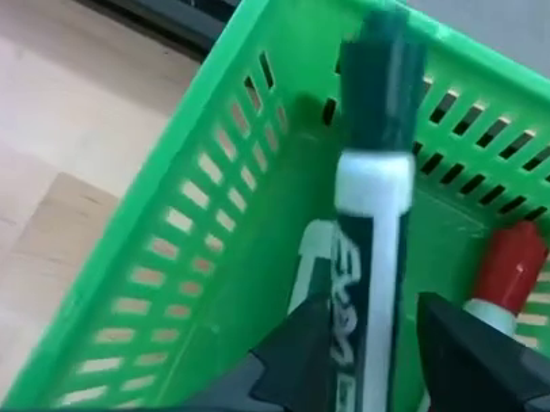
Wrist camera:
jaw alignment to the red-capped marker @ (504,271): 3.8 cm right, 0.1 cm up
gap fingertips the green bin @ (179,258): 5.1 cm
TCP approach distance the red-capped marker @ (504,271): 2.3 cm
